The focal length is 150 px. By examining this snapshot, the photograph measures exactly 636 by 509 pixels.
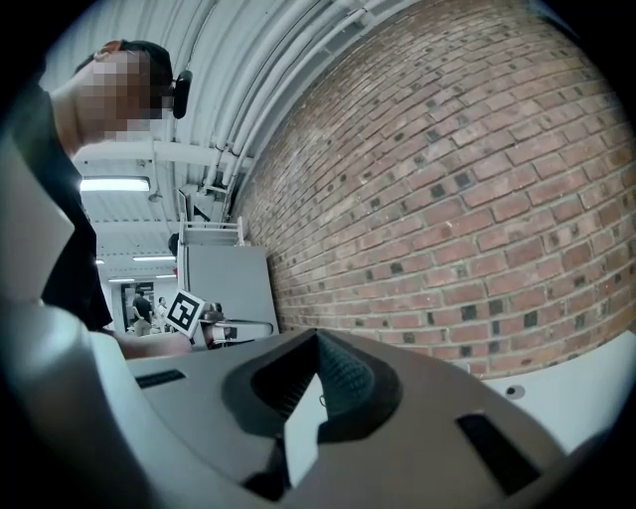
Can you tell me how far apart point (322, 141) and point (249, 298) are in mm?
991

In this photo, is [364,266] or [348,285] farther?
[348,285]

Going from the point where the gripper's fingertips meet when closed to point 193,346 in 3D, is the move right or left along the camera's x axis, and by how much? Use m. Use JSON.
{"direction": "left", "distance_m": 0.213}

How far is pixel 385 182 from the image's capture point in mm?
467

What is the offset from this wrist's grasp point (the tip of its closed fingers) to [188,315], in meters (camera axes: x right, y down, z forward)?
(-0.210, 0.049, 0.083)

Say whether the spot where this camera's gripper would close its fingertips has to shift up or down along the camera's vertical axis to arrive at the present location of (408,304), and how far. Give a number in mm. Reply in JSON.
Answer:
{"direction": "down", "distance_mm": 107}

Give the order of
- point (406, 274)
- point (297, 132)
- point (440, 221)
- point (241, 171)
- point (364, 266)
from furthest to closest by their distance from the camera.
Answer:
point (241, 171)
point (297, 132)
point (364, 266)
point (406, 274)
point (440, 221)

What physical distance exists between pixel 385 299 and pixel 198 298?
51.6 cm

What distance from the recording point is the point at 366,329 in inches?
20.85

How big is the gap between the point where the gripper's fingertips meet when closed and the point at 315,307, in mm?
673

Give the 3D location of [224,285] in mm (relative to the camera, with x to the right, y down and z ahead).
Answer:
(-552, 183, 771)

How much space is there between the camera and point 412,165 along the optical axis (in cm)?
39.1

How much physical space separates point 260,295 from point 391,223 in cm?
84.2

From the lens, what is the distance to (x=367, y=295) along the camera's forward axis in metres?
0.530

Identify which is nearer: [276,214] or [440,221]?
[440,221]

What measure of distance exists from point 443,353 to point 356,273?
1.325 feet

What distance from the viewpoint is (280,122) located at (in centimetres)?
104.9

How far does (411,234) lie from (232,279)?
36.40 inches

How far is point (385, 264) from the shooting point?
1.574 ft

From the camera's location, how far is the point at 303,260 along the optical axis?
806mm

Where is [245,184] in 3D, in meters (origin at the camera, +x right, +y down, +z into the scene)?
(-0.913, -0.869, 1.650)

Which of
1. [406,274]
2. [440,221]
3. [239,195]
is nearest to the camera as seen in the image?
[440,221]

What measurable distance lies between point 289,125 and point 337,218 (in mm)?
942

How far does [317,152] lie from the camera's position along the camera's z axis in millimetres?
711

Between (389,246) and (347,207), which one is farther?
(347,207)

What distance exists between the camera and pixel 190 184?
1718mm

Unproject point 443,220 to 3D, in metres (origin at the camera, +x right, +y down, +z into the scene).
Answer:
(0.349, -0.096, 0.344)
